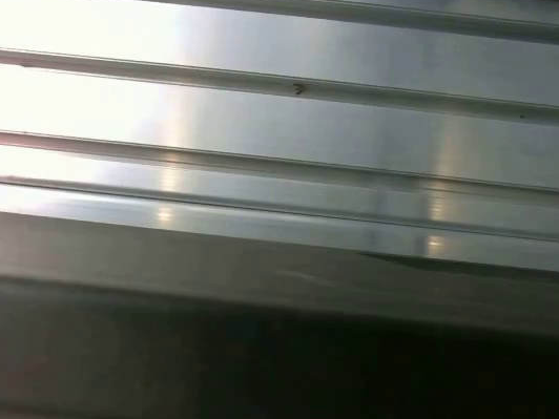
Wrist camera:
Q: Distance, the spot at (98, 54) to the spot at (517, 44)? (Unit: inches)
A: 8.0 inches
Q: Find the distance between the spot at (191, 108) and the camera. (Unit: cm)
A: 20.8 centimeters
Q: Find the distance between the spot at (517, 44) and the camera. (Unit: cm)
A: 20.7 centimeters
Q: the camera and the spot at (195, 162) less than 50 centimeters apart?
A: yes
